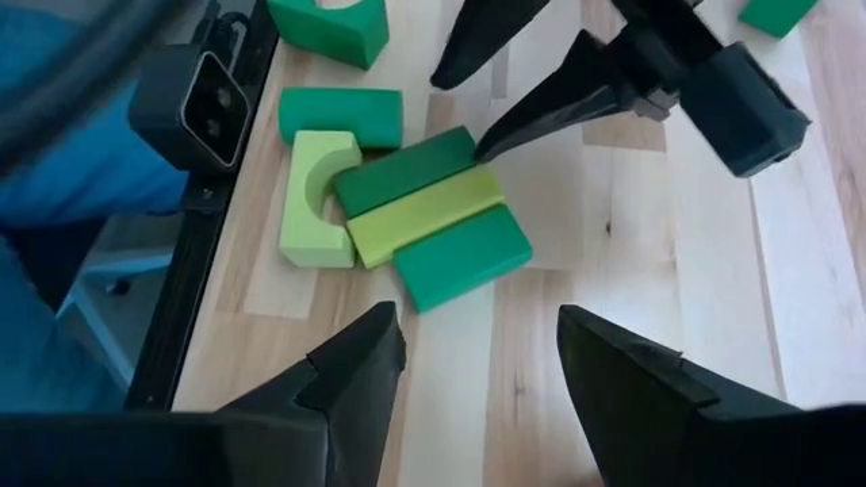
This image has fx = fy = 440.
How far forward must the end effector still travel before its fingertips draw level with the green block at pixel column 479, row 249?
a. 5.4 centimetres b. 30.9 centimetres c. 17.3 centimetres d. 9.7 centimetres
d. 9.7 centimetres
